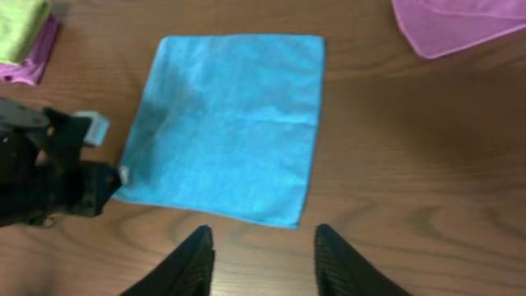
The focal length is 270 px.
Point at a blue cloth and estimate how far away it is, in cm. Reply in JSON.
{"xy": [218, 156], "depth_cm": 39.9}
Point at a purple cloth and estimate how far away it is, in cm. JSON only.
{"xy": [25, 73], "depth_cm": 51.5}
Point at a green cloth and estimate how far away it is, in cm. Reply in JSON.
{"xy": [25, 13], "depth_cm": 50.9}
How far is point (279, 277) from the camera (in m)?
0.34
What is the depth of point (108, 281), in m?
0.39
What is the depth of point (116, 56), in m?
0.50
